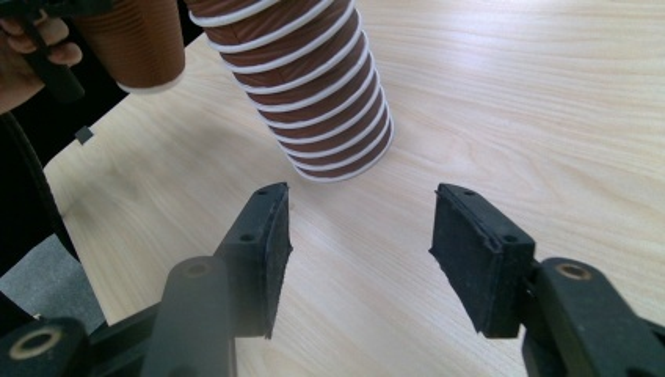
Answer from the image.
the spot at x=124, y=226 vs the spot at x=490, y=66, which is further away spot at x=124, y=226
What's the camera depth reading for the spot at x=254, y=129? (in mm) Digits only. 331
depth of the spot at x=389, y=343
(in mm) Digits only. 175
What distance is the spot at x=447, y=104 from the camera at? (in mm) Digits only. 259
